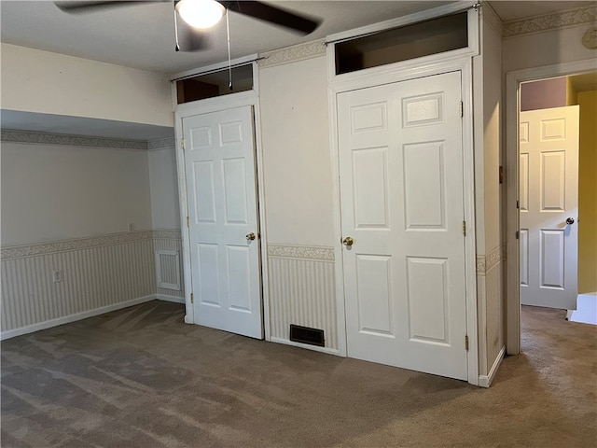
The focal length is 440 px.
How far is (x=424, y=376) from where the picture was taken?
2.98m

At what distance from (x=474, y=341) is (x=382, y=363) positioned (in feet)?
2.25

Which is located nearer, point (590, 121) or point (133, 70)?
point (133, 70)

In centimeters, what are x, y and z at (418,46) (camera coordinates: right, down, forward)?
(80, -118, 294)

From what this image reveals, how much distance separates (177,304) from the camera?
515cm

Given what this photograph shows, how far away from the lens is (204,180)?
4070 mm

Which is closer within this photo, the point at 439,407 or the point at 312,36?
the point at 439,407

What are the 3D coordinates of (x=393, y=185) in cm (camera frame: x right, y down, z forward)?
(65, -26, 302)

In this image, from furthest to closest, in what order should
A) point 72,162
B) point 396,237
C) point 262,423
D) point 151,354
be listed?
point 72,162, point 151,354, point 396,237, point 262,423

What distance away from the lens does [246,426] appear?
2.49 metres

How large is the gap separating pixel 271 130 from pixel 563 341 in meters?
2.88

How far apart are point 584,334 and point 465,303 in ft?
5.11

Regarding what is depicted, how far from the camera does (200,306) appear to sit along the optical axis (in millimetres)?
4285

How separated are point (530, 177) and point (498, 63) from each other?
6.23 ft

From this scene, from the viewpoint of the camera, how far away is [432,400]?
8.72 feet

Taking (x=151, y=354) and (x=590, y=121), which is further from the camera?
(x=590, y=121)

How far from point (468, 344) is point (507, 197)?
1121mm

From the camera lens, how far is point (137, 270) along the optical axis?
17.4 ft

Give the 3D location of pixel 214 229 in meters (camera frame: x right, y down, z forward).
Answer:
(-0.78, 0.05, 4.07)

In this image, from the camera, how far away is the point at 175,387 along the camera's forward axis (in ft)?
9.80

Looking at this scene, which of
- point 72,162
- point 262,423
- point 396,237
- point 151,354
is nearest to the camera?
point 262,423

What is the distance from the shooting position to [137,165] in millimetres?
5285

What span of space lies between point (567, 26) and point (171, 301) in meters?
4.64
